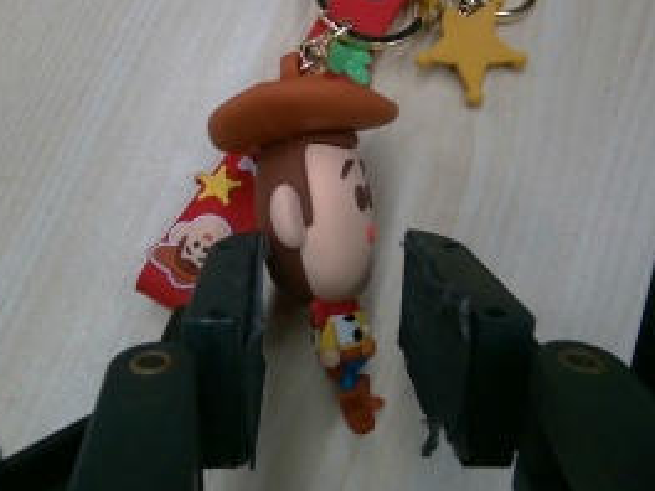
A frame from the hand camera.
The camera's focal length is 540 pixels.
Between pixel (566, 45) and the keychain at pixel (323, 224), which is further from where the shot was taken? The farther one is pixel (566, 45).
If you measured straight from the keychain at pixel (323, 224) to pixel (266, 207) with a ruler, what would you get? They're about 0.4 in apart.
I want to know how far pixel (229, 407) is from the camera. Around 2.8 in.
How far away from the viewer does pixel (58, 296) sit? About 4.6 in.
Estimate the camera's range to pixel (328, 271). About 3.4 in from the camera.
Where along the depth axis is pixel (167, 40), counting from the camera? 5.3 in.
